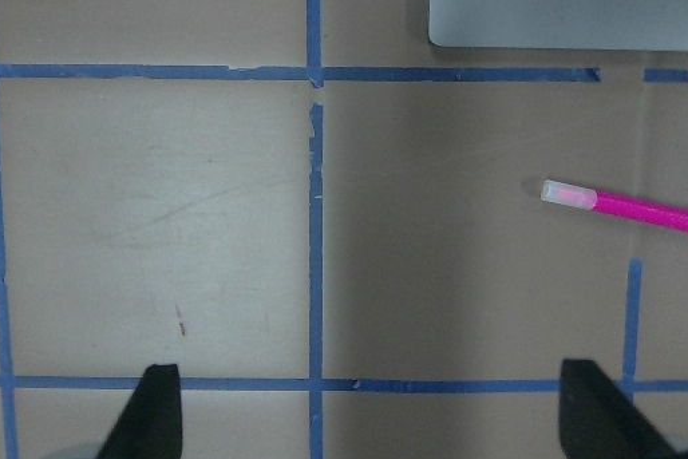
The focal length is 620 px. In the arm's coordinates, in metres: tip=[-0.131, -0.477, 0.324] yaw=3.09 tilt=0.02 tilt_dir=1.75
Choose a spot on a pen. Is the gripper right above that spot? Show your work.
Pen: pixel (681, 220)
Spot straight below the gripper: (331, 171)
Gap right in the image ≈ 0.271 m
Gap up in the image ≈ -0.038 m
Image right, in the arm's axes = (cos(yaw), sin(yaw)) = (cos(3.09), sin(3.09)) = (-0.999, 0.052)
Image up, in the arm's axes = (-sin(yaw), cos(yaw)) = (-0.052, -0.999)
Move = gap right × image right + gap up × image up = 0.271 × (-0.999, 0.052) + (-0.038) × (-0.052, -0.999) = (-0.269, 0.052) m
New position = tip + move = (-0.131, -0.477) + (-0.269, 0.052) = (-0.400, -0.425) m
Distance to move = √((-0.269)² + 0.052²) = 0.274 m
Lined up (within 0.02 m)? 0.274 ≥ 0.02, so no
